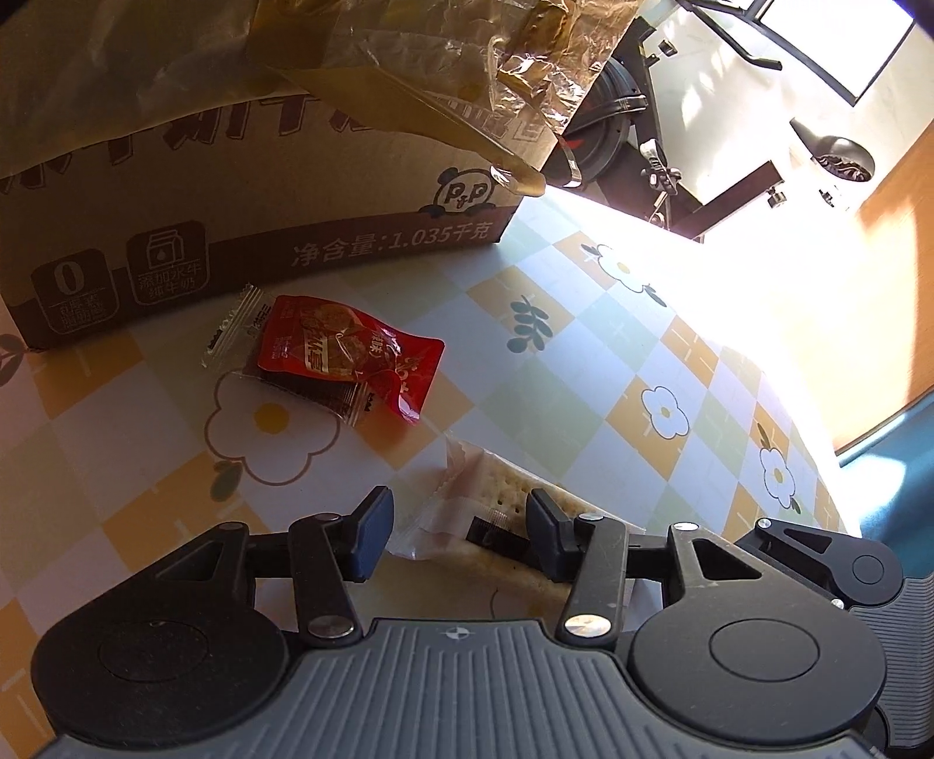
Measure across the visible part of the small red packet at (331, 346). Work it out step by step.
Actual span ≈ 7.7 cm
Endpoints: (266, 323), (431, 383)
Span in the image = √((431 - 266)² + (383 - 323)²) = 176 px
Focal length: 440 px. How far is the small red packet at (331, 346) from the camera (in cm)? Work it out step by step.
Distance = focal length · actual span / span in the image = 440 · 7.7 / 176 = 19.2 cm
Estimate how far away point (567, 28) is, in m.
0.140
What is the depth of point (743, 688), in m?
0.040
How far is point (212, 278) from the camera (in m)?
0.170
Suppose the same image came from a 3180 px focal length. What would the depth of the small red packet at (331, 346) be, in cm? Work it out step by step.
Distance = focal length · actual span / span in the image = 3180 · 7.7 / 176 = 139.1 cm
